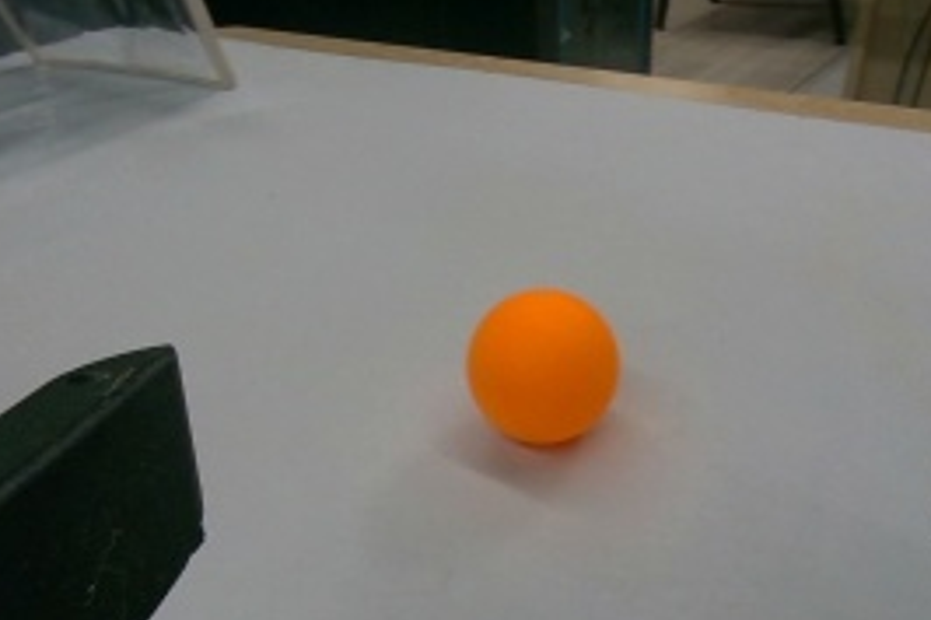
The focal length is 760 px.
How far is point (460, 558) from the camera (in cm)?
17.5
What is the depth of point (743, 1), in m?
3.15
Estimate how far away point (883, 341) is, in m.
0.23
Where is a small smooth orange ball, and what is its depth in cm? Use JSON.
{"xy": [547, 352], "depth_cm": 18.7}
